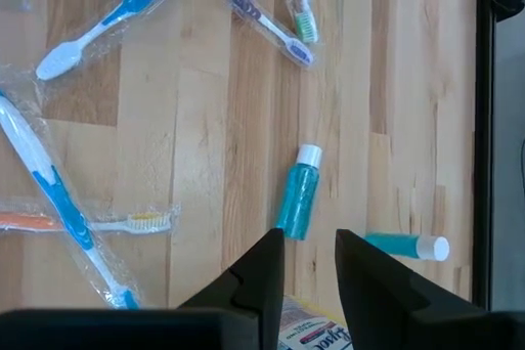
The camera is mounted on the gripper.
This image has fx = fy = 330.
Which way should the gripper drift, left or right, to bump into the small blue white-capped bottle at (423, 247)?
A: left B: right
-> B
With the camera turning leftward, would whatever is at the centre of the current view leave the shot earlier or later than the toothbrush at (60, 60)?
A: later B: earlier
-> B
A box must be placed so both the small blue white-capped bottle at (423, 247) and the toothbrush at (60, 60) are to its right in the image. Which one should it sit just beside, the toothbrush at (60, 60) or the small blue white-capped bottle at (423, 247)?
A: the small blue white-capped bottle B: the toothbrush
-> B
